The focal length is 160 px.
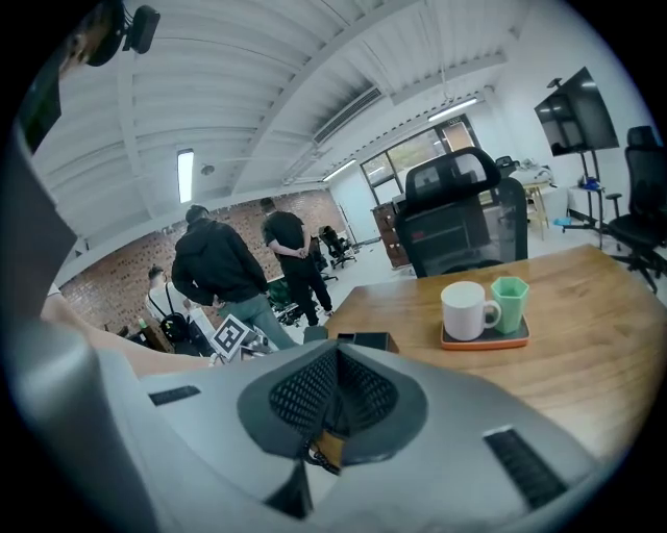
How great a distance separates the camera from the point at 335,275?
348.7cm

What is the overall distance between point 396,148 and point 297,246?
3897 millimetres

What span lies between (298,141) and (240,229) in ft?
7.04

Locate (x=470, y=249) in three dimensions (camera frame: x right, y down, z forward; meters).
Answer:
(0.497, -0.060, 0.475)

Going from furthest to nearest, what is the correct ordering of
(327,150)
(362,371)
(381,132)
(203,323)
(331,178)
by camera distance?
(331,178) > (381,132) > (327,150) > (203,323) > (362,371)

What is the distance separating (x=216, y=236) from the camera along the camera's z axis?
0.89 metres

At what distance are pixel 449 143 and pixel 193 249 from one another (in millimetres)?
4866

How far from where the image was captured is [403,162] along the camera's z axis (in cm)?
344.7

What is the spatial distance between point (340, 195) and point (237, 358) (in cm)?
501.9

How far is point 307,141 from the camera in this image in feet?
8.30

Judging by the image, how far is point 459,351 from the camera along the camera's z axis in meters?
0.24

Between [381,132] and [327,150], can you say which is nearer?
[327,150]

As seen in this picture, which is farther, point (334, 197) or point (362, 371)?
point (334, 197)

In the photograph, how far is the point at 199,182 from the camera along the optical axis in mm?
2100

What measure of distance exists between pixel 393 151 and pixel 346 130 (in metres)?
1.96

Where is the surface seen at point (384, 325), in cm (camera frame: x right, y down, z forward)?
(13.7, 17.2, 42.3)

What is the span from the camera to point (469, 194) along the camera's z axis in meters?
0.42

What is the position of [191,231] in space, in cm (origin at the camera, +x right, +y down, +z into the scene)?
(-97.3, -22.8, 81.7)

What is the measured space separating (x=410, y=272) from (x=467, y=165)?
6.003 feet

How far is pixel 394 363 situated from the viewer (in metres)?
0.07

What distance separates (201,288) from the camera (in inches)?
34.61

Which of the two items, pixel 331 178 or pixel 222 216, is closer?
pixel 222 216

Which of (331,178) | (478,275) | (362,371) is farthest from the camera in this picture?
(331,178)
